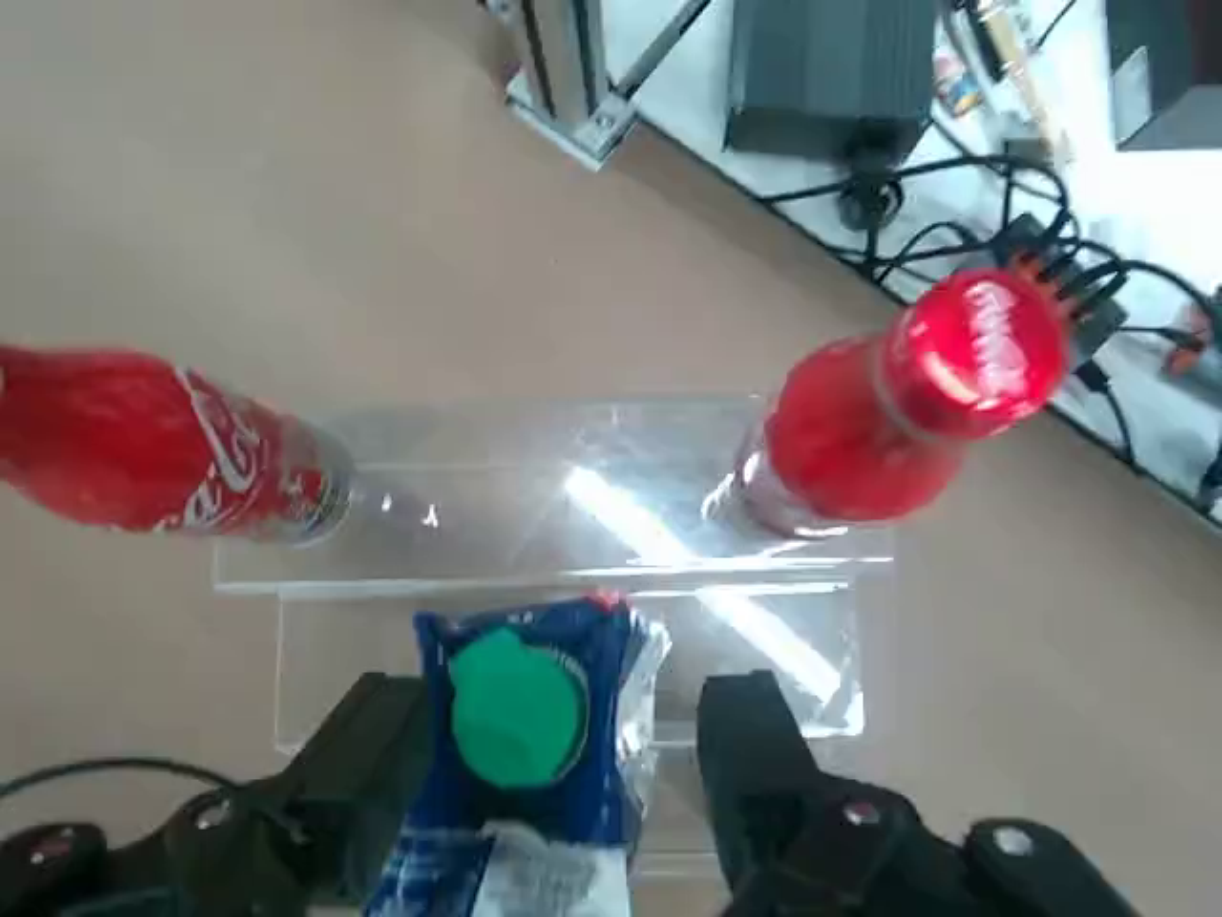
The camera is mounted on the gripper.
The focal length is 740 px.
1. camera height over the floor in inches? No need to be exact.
about 18 inches
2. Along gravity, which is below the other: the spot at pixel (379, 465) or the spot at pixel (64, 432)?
the spot at pixel (379, 465)
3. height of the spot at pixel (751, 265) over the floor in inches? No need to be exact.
about 0 inches
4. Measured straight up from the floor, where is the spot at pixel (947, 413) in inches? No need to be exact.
about 13 inches
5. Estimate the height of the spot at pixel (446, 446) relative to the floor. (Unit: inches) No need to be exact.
about 6 inches
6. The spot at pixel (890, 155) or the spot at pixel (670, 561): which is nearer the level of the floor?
the spot at pixel (890, 155)
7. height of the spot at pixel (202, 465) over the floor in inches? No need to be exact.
about 10 inches
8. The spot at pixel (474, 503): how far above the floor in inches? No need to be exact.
about 6 inches
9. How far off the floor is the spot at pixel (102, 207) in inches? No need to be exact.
about 0 inches
